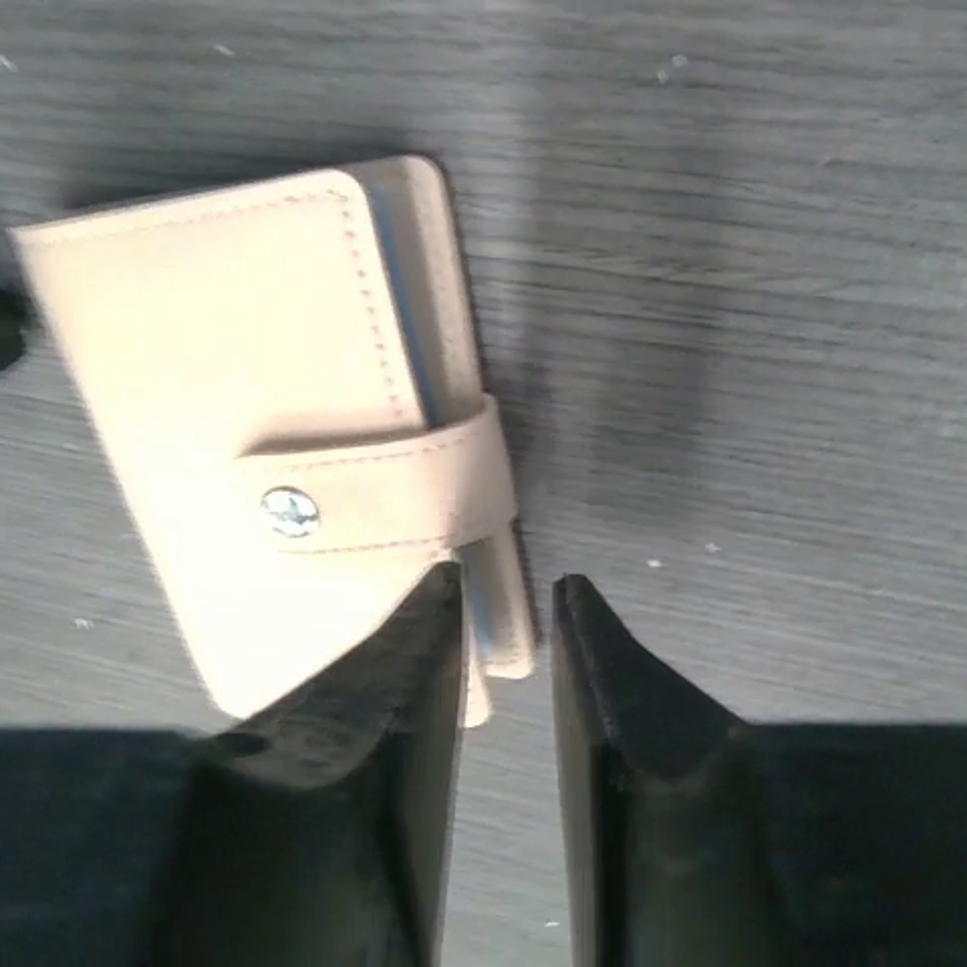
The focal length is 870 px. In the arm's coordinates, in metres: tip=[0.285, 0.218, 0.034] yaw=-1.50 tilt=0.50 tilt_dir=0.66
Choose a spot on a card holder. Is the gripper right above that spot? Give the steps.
Card holder: at (254, 307)
Where the gripper would land: (533, 538)
Gap right in the image ≈ -0.041 m
Gap up in the image ≈ 0.046 m
Image right, in the arm's axes = (cos(yaw), sin(yaw)) = (cos(-1.50), sin(-1.50)) = (0.071, -0.997)
Image up, in the arm's axes = (-sin(yaw), cos(yaw)) = (0.997, 0.071)
Move = gap right × image right + gap up × image up = -0.041 × (0.071, -0.997) + 0.046 × (0.997, 0.071) = (0.043, 0.044) m
Goal = tip + move = (0.285, 0.218) + (0.043, 0.044) = (0.328, 0.262) m
Distance to move = √(0.043² + 0.044²) = 0.062 m
Lined up (within 0.02 m)? 0.062 ≥ 0.02, so no
